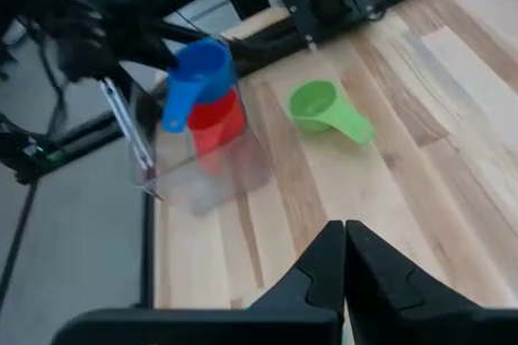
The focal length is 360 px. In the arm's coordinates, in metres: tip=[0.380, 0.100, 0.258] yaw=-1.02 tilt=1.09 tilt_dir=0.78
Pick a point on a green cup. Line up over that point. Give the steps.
Green cup: pixel (321, 111)
Where the gripper would land: below the image
Error right in the image ~ -0.088 m
Error up in the image ~ 0.329 m
Image right, in the arm's axes = (cos(yaw), sin(yaw)) = (cos(-1.02), sin(-1.02)) = (0.523, -0.852)
Image up, in the arm's axes = (-sin(yaw), cos(yaw)) = (0.852, 0.523)
Move = error right * image right + error up * image up = -0.088 * (0.523, -0.852) + 0.329 * (0.852, 0.523) = (0.234, 0.247) m
Target = tip + move = (0.380, 0.100) + (0.234, 0.247) = (0.614, 0.347) m
Distance to move = sqrt(0.234**2 + 0.247**2) = 0.340 m
Lined up already (within 0.02 m)? 0.340 >= 0.02, so no
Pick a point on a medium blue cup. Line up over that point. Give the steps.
Medium blue cup: pixel (200, 81)
Where the gripper would land: below the image
Error right in the image ~ -0.208 m
Error up in the image ~ 0.322 m
Image right, in the arm's axes = (cos(yaw), sin(yaw)) = (cos(-1.02), sin(-1.02)) = (0.523, -0.852)
Image up, in the arm's axes = (-sin(yaw), cos(yaw)) = (0.852, 0.523)
Move = error right * image right + error up * image up = -0.208 * (0.523, -0.852) + 0.322 * (0.852, 0.523) = (0.166, 0.346) m
Target = tip + move = (0.380, 0.100) + (0.166, 0.346) = (0.546, 0.446) m
Distance to move = sqrt(0.166**2 + 0.346**2) = 0.384 m
Lined up already (within 0.02 m)? 0.384 >= 0.02, so no
